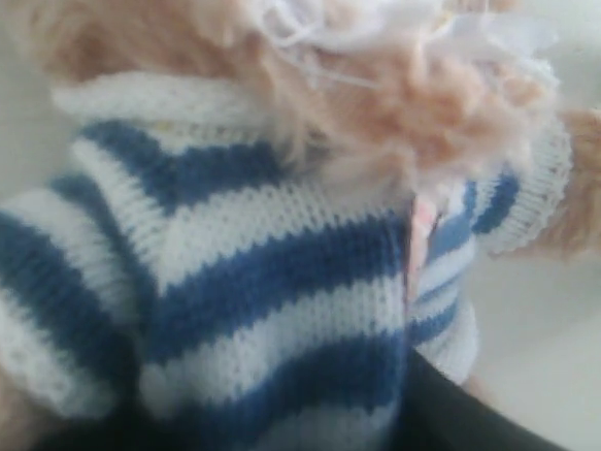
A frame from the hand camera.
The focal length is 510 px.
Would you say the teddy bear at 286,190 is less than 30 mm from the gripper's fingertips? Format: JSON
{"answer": false}

